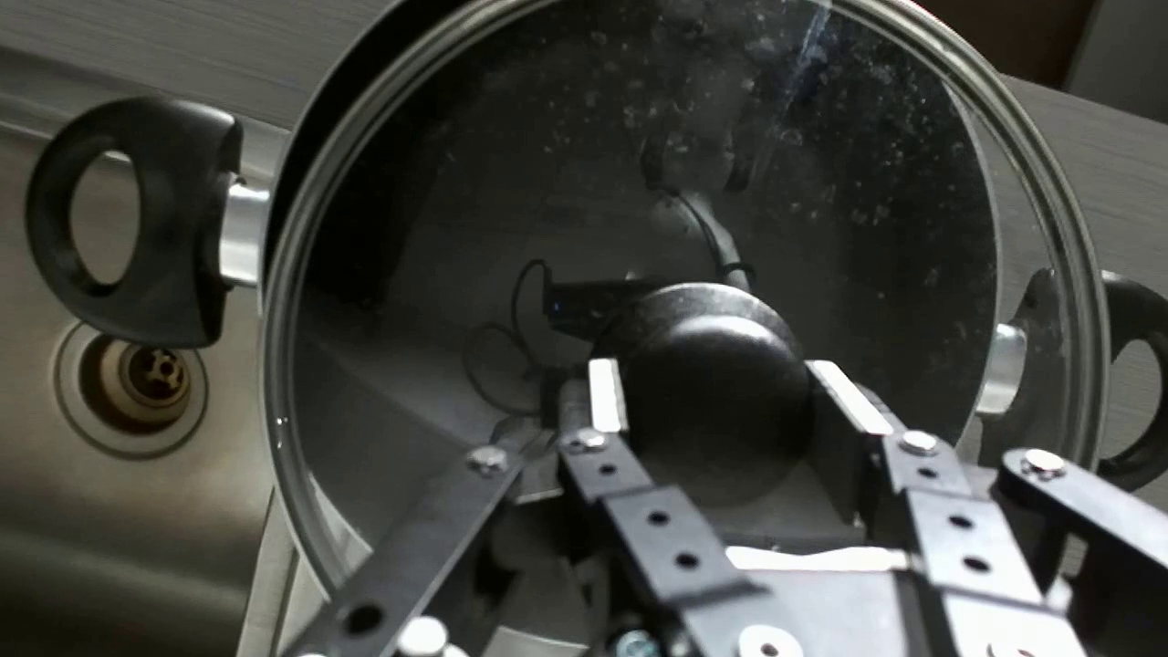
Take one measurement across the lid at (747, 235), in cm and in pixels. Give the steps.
True span ~ 24.0 cm
Edge pixels: (268, 317), (1065, 182)
Span in pixels = sqrt((1065 - 268)**2 + (317 - 182)**2) = 808 px
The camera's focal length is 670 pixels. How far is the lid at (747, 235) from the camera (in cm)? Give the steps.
Depth = focal length * true span / span in pixels = 670 * 24.0 / 808 = 19.9 cm
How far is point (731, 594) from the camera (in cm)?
8.1
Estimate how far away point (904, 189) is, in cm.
21.1
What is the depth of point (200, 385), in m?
0.51
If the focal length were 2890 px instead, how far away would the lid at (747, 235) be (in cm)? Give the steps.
Depth = focal length * true span / span in pixels = 2890 * 24.0 / 808 = 85.8 cm
